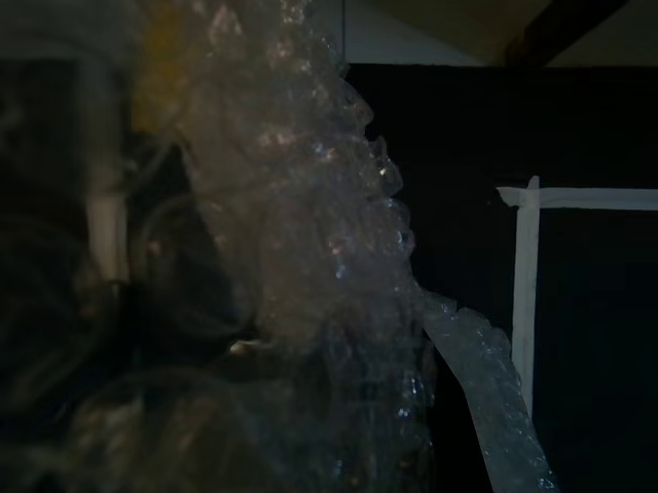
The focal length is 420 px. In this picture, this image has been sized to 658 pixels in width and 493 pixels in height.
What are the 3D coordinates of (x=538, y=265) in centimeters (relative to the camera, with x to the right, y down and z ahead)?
(31.4, 4.0, 61.7)

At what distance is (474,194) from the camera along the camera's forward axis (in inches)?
23.59

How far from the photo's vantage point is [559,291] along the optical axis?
2.039 ft

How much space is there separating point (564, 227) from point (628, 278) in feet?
0.415

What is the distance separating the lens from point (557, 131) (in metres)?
0.603

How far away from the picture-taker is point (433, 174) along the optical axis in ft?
1.958

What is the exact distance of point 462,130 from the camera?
60.0cm

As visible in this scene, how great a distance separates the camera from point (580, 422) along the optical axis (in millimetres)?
619

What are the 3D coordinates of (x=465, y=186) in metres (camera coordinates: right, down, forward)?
(0.197, -0.077, 0.599)

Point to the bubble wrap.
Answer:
(308, 267)

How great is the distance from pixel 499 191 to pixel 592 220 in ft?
0.524

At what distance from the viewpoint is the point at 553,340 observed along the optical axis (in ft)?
2.036

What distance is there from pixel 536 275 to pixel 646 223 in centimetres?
19.0

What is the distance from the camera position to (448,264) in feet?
1.975

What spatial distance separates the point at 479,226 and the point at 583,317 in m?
0.219
